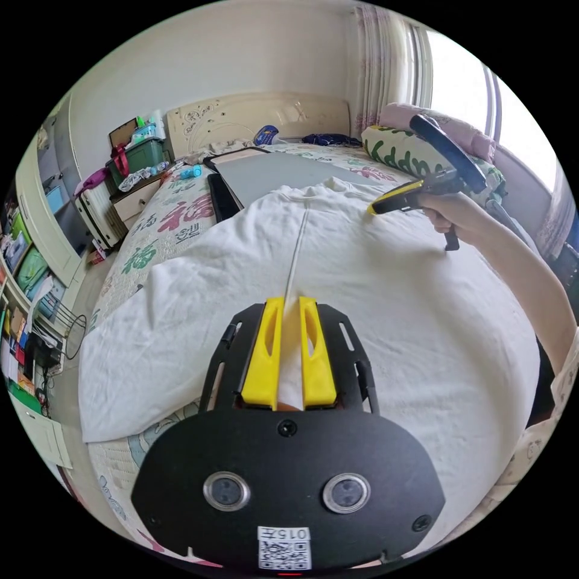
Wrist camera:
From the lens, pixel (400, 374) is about 255 millimetres away.
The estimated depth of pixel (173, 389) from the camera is 248 millimetres.
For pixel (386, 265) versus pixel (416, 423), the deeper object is pixel (386, 265).
